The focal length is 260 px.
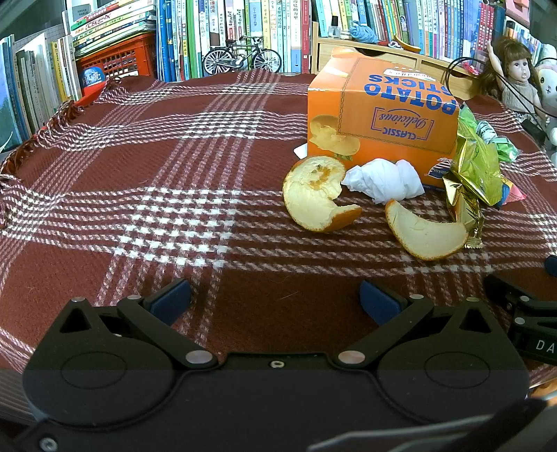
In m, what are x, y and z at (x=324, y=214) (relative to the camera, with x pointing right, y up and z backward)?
(0.032, 0.004, -0.176)

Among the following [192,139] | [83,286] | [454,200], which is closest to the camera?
[83,286]

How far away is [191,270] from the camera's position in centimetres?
15.8

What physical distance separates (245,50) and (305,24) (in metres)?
0.150

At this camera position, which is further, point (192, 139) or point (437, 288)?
point (192, 139)

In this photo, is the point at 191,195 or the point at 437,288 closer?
the point at 437,288

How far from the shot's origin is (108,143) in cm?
28.3

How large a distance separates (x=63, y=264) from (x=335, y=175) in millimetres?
226

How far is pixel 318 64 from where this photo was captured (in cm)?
50.7

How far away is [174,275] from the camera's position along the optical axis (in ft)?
0.508

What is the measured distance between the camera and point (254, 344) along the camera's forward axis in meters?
0.127

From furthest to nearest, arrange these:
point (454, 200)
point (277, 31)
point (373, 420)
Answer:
point (277, 31) → point (454, 200) → point (373, 420)

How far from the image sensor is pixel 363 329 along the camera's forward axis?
0.132 m

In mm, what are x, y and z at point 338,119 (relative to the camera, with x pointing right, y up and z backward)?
(45, 73, -178)

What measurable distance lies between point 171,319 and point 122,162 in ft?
0.716

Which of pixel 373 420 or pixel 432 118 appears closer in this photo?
pixel 373 420

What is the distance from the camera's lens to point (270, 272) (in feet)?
0.521

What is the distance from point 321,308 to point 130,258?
132 millimetres

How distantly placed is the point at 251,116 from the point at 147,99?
0.242 metres

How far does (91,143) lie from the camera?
287 mm

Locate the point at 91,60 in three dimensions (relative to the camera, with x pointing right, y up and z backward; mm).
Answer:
(-463, 396, -429)

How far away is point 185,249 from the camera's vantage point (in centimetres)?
16.9

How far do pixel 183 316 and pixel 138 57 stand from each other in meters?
0.594
